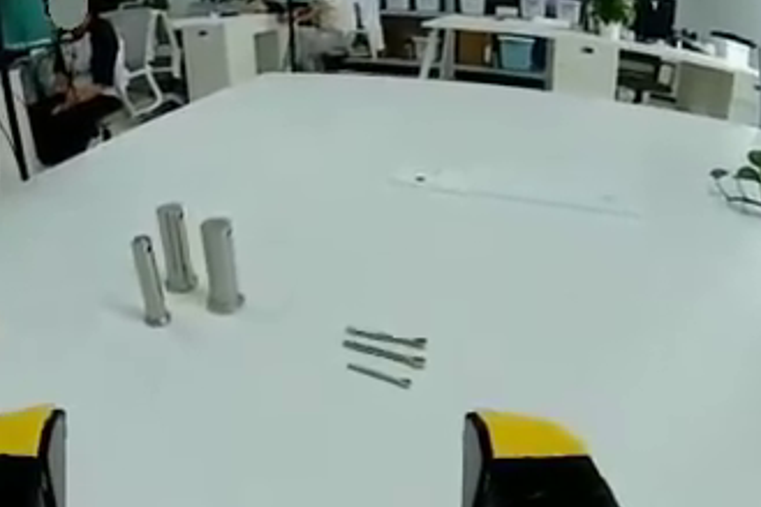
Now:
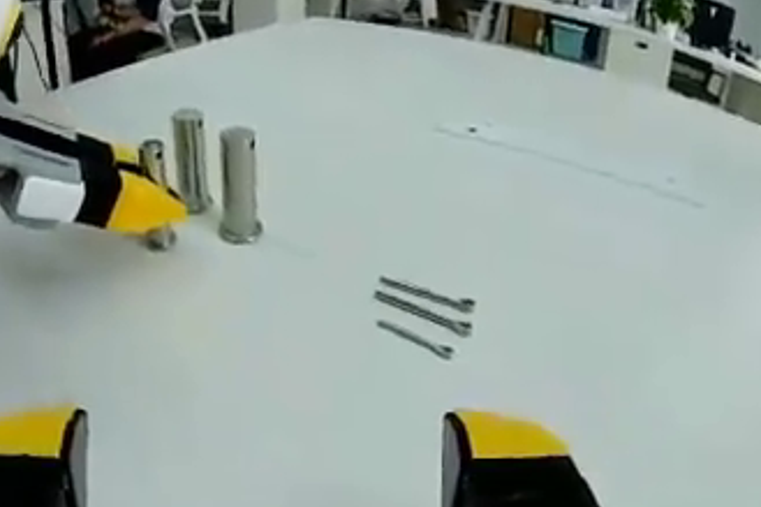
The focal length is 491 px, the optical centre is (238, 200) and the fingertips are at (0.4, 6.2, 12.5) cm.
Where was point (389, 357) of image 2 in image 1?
[359, 396]
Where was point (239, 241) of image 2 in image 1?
[224, 312]
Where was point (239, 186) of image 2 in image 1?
[220, 267]
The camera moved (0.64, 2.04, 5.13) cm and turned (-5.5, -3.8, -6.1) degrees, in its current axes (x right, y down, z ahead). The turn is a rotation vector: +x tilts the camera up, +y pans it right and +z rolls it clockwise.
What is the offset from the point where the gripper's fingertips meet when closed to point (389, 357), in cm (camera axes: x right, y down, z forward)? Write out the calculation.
Match in image 1: (359, 396)
Lens distortion: too large to triangulate
Estimated depth ≈ 20.2 cm
Right of the camera ≈ 6.7 cm
Down from the camera ≈ 6.9 cm
From the fingertips = (right, down, depth) − fingertips = (6.7, 6.9, 20.2) − (0.4, 6.2, 12.5) = (6.3, 0.7, 7.7) cm
Between the fingers? no
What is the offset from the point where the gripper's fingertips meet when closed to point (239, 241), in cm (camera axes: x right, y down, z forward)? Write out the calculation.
Match in image 1: (224, 312)
Lens distortion: too large to triangulate
Estimated depth ≈ 28.5 cm
Right of the camera = (x − centre x) × depth / focal length = (239 − 238) × 28.5 / 491 = 0.1 cm
Down from the camera = (y − centre y) × depth / focal length = (241 − 200) × 28.5 / 491 = 2.4 cm
From the fingertips = (right, down, depth) − fingertips = (0.1, 2.4, 28.5) − (0.4, 6.2, 12.5) = (-0.3, -3.8, 16.0) cm
Between the fingers? no
